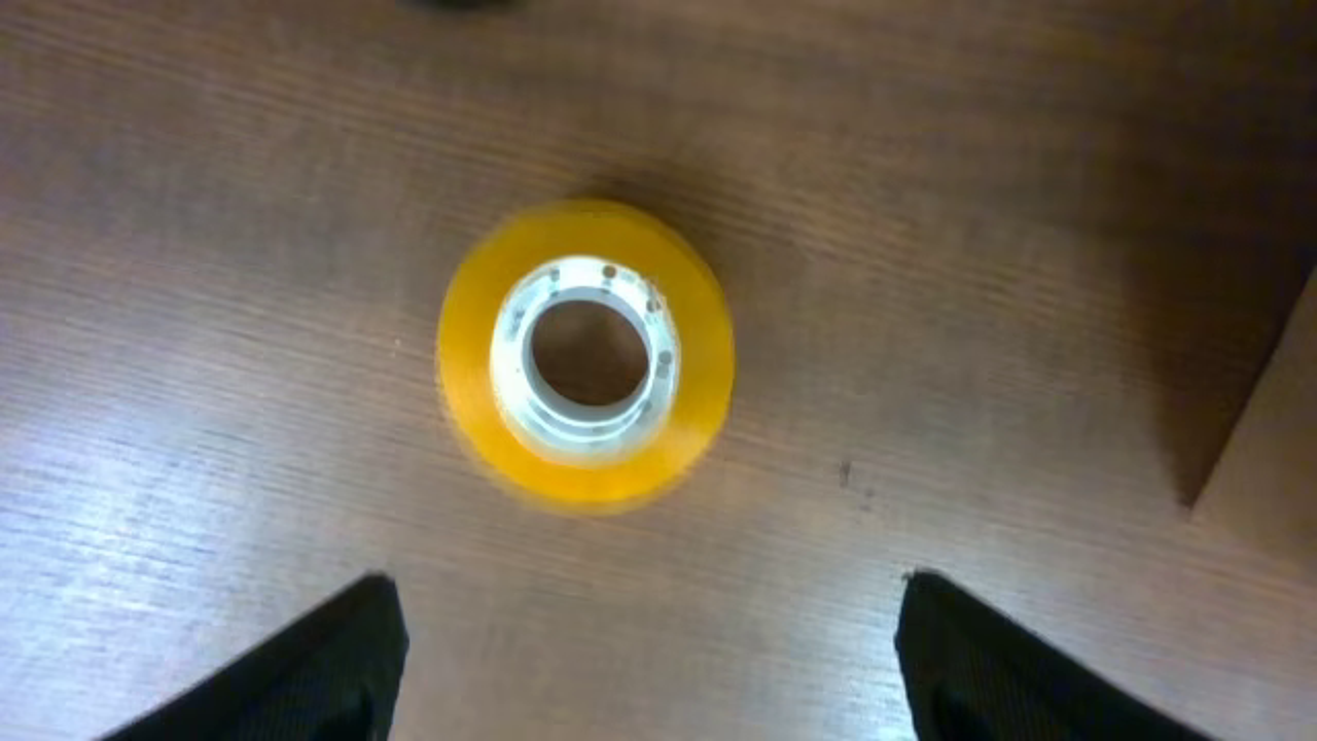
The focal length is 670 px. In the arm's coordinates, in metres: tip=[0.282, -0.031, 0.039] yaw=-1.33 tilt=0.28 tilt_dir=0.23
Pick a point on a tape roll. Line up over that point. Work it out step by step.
Tape roll: at (583, 455)
Where the gripper would land: (655, 482)
Gap right in the image ≈ -0.013 m
Gap up in the image ≈ 0.013 m
Image right, in the arm's axes = (cos(yaw), sin(yaw)) = (cos(-1.33), sin(-1.33)) = (0.238, -0.971)
Image up, in the arm's axes = (-sin(yaw), cos(yaw)) = (0.971, 0.238)
Move = gap right × image right + gap up × image up = -0.013 × (0.238, -0.971) + 0.013 × (0.971, 0.238) = (0.010, 0.016) m
New position = tip + move = (0.282, -0.031) + (0.010, 0.016) = (0.292, -0.015) m
Distance to move = √(0.010² + 0.016²) = 0.019 m
Lined up before moving (within 0.02 m)? 0.019 < 0.02, so yes
